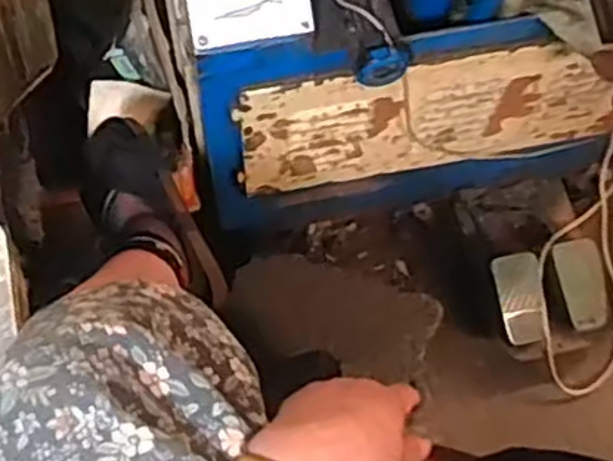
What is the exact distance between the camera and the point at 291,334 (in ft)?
4.115

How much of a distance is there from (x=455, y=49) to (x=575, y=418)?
830 mm

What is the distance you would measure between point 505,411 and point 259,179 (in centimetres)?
57.5

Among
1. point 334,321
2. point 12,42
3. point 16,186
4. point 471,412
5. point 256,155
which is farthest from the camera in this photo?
point 471,412

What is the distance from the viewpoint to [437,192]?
4.905 feet

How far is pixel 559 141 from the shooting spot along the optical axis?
4.171 feet

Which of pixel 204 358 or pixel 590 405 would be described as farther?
pixel 590 405

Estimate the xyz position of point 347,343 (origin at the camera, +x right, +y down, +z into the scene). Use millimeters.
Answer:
(60, 163, 1252)

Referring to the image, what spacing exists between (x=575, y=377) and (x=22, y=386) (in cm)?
112.2

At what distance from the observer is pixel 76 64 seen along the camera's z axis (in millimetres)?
1119

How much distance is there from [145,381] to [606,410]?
1.192 meters

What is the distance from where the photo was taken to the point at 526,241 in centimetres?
147.3

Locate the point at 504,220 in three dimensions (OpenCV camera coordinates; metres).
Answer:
(0.341, -0.018, 1.476)

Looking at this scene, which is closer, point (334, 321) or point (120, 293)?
point (120, 293)

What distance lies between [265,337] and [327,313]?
0.317ft

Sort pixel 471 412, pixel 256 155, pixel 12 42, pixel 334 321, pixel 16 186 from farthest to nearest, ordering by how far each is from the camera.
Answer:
pixel 471 412 → pixel 334 321 → pixel 256 155 → pixel 16 186 → pixel 12 42

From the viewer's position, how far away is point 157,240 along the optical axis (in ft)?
2.758

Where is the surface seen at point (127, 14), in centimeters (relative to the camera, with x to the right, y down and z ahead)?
(-26.2, -31.8, 123.3)

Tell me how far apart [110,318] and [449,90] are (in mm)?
629

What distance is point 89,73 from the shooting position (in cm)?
113.9

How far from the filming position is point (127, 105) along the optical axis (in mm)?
1133

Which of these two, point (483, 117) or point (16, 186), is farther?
point (483, 117)

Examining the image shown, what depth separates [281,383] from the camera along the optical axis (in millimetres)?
1078
